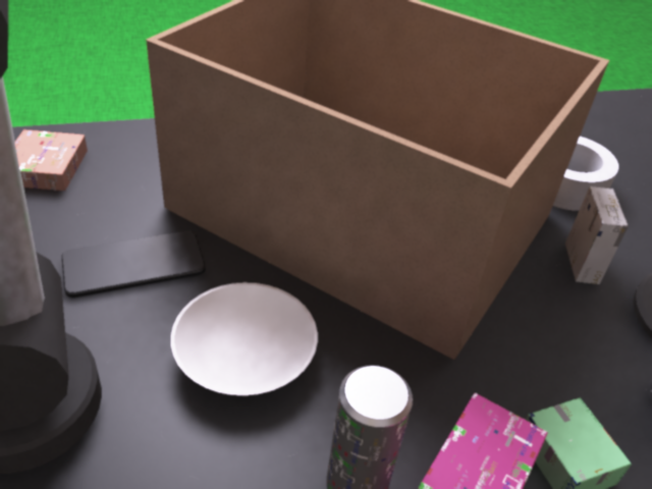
1. How far away does the box at (49, 158) sit from the point where this was shot? In mm, please.
835
2. What is the distance between the camera and the surface at (468, 420)? In mm, please.
531
3. I'm trying to tell which is farther from the camera, the can at (368, 429) or the phone at (131, 263).
phone
4. Given the surface at (258, 170) and the surface at (628, 191), return the one closer to the camera.
surface at (258, 170)
5. how far away is the surface at (415, 269) from the camera in this shot
In mm, please.
638
